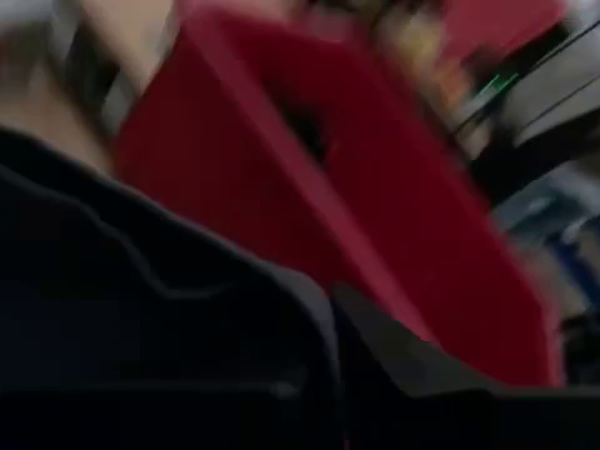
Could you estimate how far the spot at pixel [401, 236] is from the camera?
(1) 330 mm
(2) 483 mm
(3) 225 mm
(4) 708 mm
(4) 708 mm
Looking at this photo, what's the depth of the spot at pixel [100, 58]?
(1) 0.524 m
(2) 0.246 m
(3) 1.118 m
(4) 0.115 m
(1) 0.524 m
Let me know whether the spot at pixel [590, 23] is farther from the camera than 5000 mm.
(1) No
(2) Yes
(1) No
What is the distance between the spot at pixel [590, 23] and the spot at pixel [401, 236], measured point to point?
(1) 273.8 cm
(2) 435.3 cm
(2) 435.3 cm
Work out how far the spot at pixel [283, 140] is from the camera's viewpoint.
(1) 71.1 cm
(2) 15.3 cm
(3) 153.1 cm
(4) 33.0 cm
(4) 33.0 cm
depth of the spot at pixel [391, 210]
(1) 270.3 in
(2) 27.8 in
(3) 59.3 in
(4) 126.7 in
(2) 27.8 in
